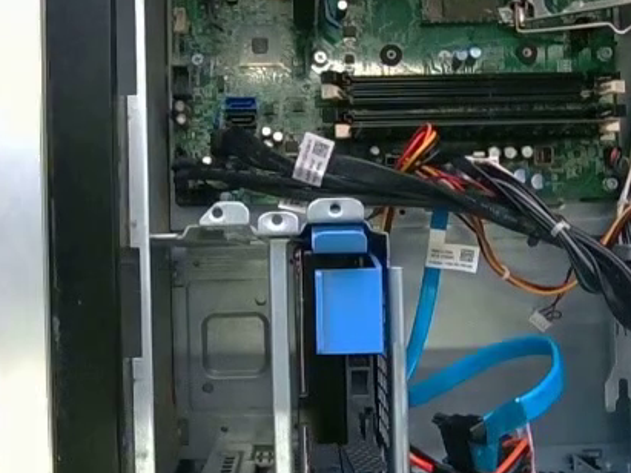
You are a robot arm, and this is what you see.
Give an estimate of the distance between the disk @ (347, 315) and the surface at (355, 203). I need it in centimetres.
3.5
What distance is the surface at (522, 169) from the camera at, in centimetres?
32.4
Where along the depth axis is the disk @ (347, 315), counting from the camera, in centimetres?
18.8
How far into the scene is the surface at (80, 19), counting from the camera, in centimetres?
17.0
